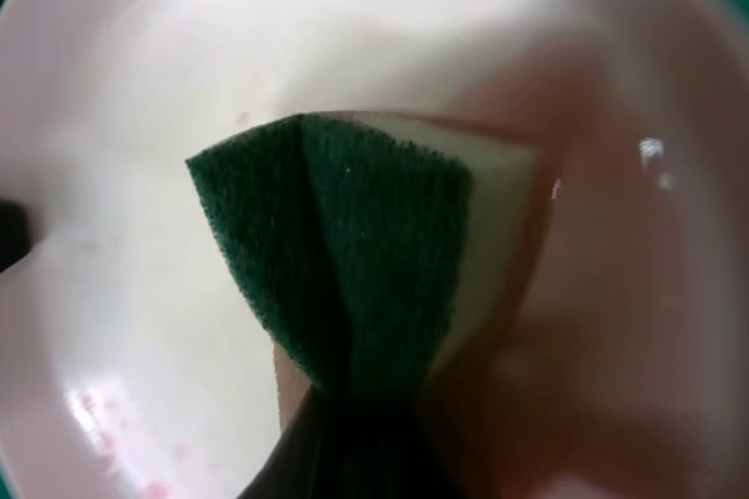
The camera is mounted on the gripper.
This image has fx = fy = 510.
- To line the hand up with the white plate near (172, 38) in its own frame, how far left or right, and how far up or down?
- Left: 1.7 in / up: 2.3 in
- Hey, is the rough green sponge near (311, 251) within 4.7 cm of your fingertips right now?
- Yes
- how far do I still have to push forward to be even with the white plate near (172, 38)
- 2.1 in
